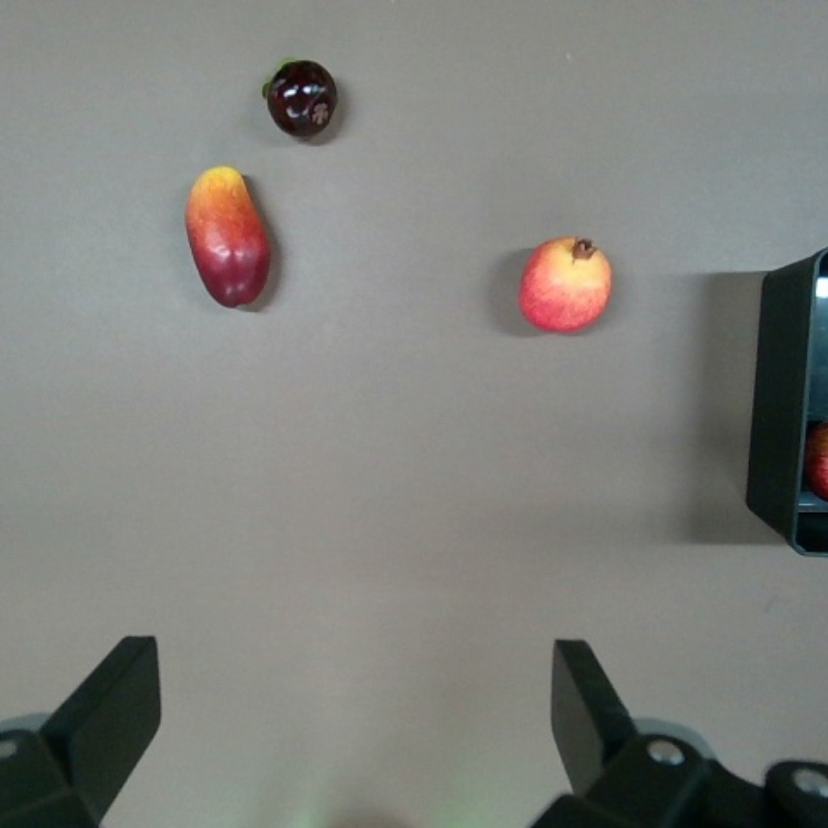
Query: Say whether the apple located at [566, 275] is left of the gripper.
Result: No.
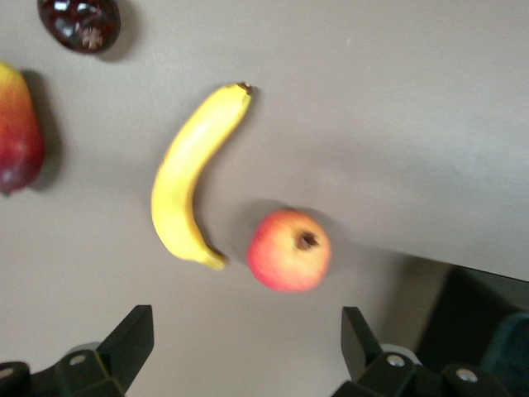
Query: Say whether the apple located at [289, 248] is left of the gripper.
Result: No.
